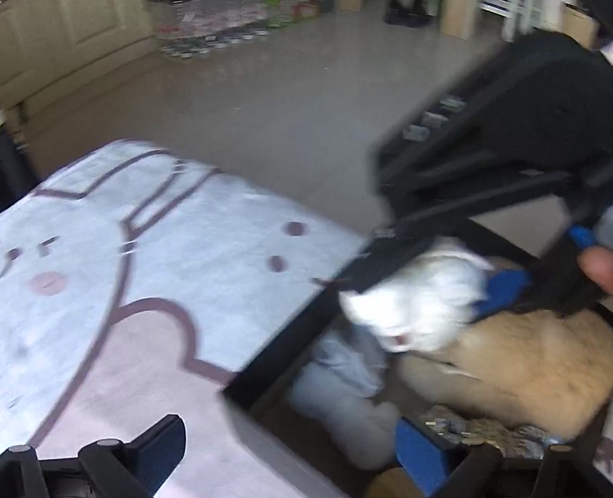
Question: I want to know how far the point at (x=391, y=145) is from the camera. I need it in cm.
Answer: It's roughly 13.0 centimetres from the lens.

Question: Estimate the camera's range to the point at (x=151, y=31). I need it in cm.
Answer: It's about 123.7 centimetres away.

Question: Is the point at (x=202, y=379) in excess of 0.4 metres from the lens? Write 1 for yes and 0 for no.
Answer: 0

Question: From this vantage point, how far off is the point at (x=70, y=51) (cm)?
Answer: It's about 104.2 centimetres away.

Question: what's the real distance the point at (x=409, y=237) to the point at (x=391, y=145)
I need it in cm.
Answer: Around 3.6 centimetres.

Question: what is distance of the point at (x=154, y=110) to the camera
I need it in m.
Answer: Approximately 0.935 metres.

